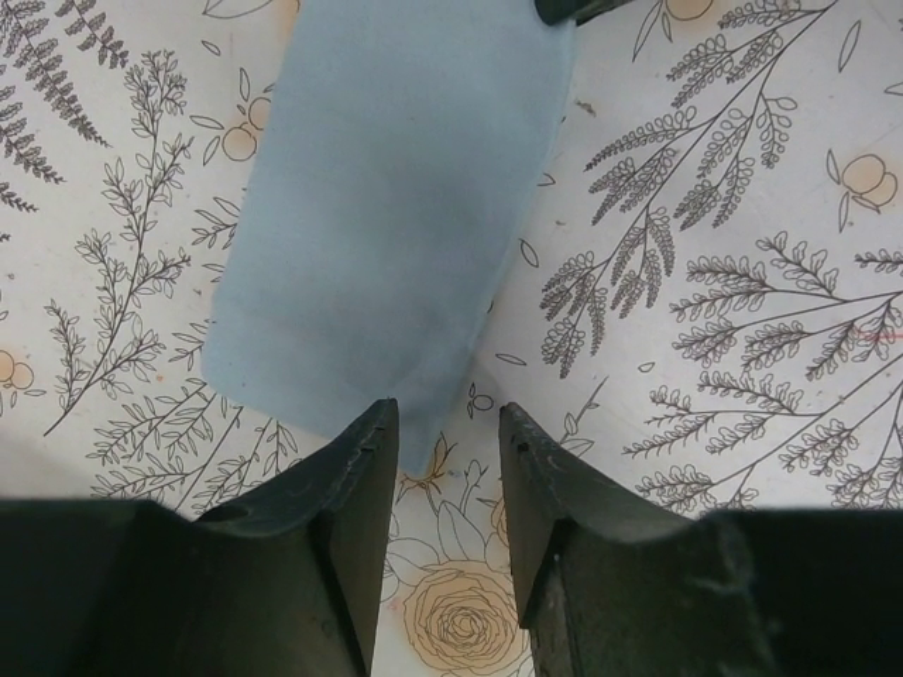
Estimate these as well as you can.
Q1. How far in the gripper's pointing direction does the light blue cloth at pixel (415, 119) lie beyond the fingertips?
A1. 0.054 metres

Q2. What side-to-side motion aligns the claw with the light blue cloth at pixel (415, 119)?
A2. left: 0.008 metres

